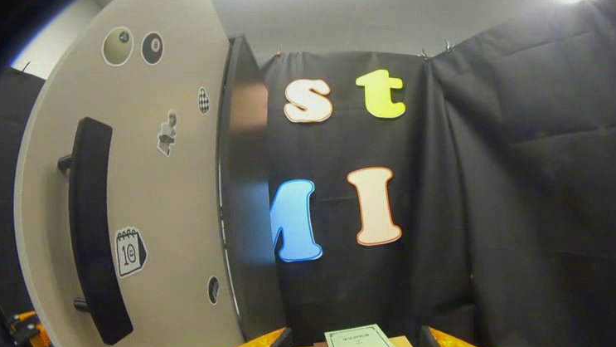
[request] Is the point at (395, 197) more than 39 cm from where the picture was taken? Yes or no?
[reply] yes
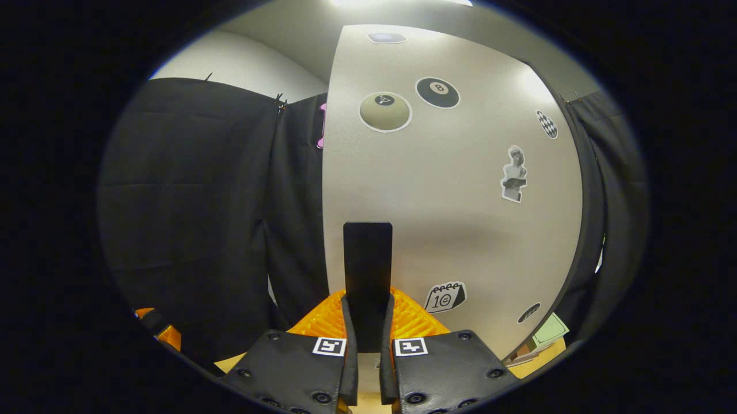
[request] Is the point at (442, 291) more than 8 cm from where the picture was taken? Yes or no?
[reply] yes
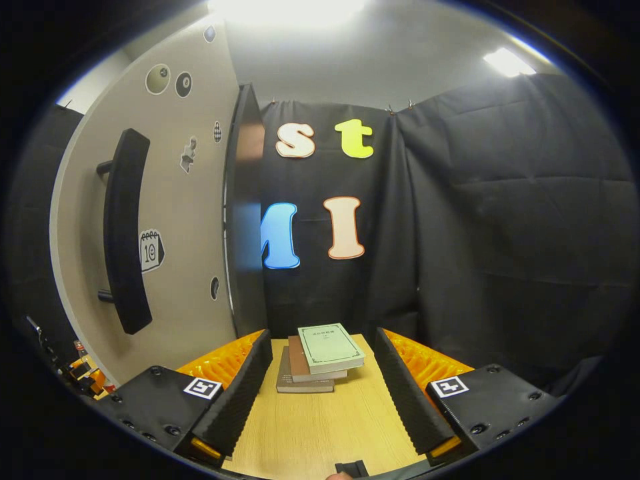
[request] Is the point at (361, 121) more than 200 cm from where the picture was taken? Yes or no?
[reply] no
